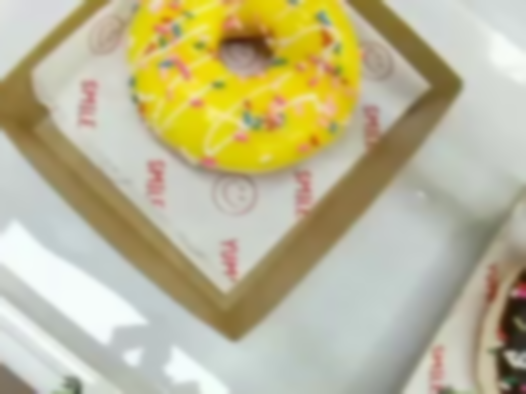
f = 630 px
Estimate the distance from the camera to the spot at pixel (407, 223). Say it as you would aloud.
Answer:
Ten inches
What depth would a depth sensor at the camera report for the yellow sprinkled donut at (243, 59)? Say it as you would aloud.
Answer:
Ten inches
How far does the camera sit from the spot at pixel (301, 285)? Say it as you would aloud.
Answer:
Ten inches
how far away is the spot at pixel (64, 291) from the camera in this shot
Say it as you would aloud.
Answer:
Nine inches
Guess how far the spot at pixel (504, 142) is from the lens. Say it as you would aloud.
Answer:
Eleven inches
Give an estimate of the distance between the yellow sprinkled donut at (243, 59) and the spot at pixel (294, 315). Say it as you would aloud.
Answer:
Four inches
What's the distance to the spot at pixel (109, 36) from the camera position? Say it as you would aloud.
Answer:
Ten inches
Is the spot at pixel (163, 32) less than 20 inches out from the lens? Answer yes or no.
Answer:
Yes
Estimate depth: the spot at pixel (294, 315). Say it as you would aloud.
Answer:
Ten inches
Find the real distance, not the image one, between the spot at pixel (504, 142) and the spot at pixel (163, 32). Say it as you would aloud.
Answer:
Six inches
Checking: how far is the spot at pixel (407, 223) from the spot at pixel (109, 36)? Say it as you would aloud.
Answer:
Six inches
